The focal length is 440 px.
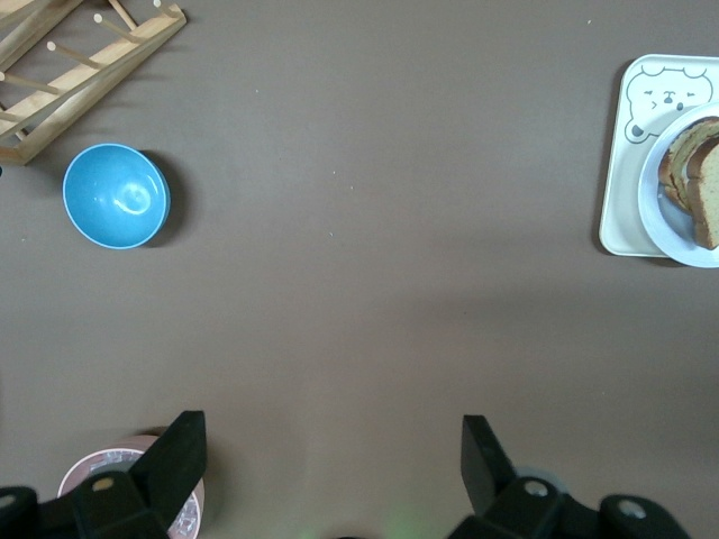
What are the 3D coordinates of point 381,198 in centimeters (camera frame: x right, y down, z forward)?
(2.6, -10.7, 61.1)

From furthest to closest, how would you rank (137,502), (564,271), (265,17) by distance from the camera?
(564,271) → (265,17) → (137,502)

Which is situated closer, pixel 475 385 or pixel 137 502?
pixel 137 502

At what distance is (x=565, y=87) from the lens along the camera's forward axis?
58.6 centimetres

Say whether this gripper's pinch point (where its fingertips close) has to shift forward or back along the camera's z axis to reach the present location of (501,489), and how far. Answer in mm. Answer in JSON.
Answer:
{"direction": "back", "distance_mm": 52}

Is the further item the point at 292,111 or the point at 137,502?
the point at 292,111

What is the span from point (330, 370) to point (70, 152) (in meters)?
0.480

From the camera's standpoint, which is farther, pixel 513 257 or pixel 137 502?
pixel 513 257

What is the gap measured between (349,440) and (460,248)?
0.340 metres

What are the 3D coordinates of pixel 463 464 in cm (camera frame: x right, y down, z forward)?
(3.4, 6.4, 14.7)

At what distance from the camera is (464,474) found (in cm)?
14.4

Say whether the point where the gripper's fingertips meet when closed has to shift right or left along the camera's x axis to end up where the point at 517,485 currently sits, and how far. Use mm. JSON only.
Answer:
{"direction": "right", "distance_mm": 49}

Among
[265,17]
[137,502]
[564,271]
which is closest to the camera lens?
[137,502]

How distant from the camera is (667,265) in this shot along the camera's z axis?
0.632 meters

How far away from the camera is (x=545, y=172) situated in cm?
60.6

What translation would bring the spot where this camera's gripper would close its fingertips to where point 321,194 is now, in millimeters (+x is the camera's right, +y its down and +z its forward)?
(-47, -174, 446)

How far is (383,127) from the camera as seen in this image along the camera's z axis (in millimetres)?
595

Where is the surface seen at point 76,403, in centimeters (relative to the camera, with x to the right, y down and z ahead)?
(-44.2, 20.0, 66.6)

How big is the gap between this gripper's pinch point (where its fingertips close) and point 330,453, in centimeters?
56.1

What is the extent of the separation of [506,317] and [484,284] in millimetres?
60

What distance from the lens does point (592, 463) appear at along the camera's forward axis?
2.240 ft

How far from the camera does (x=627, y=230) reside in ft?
2.031

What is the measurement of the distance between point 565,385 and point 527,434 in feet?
0.314

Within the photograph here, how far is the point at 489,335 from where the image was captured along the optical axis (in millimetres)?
647

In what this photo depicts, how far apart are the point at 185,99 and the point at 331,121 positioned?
0.200m

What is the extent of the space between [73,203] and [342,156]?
358 millimetres

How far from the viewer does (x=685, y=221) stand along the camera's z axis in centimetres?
58.8
